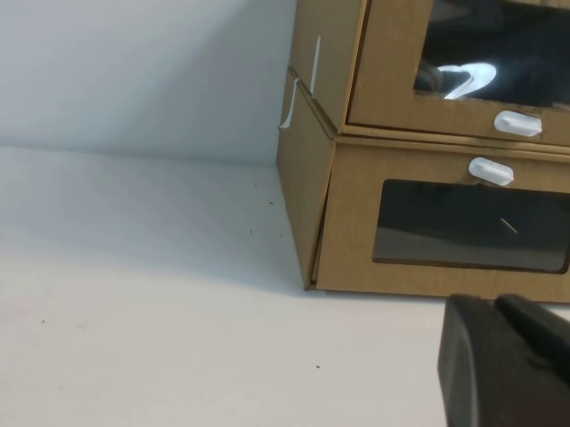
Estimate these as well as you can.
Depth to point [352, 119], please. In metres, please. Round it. 0.41
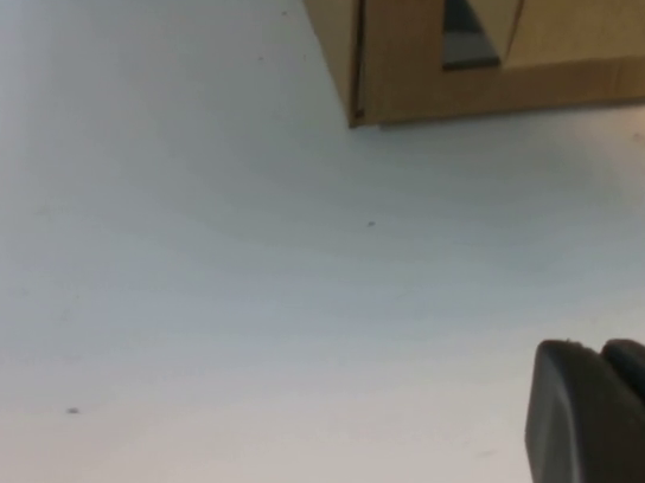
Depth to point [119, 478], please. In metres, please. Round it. 0.27
